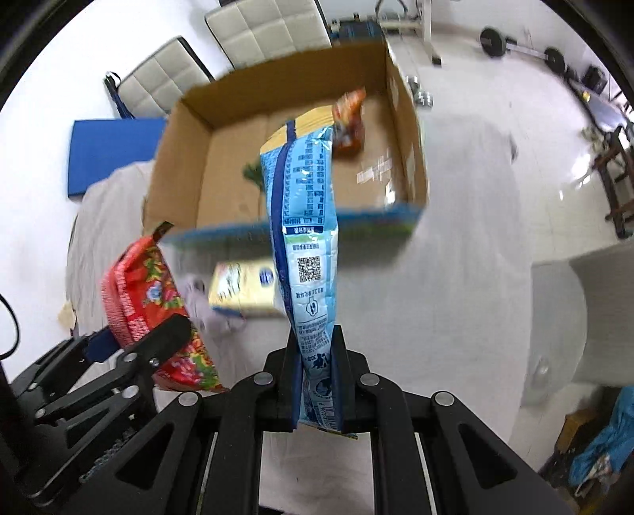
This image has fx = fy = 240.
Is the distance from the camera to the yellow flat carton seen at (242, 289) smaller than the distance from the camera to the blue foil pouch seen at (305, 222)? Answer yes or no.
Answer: no
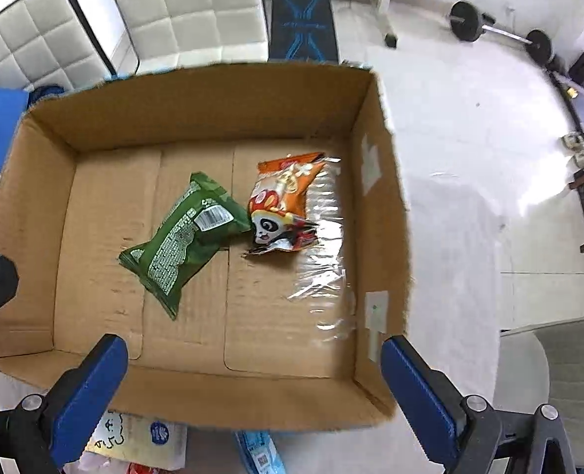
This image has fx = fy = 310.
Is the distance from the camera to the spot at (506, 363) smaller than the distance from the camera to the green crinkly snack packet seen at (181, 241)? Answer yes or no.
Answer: no
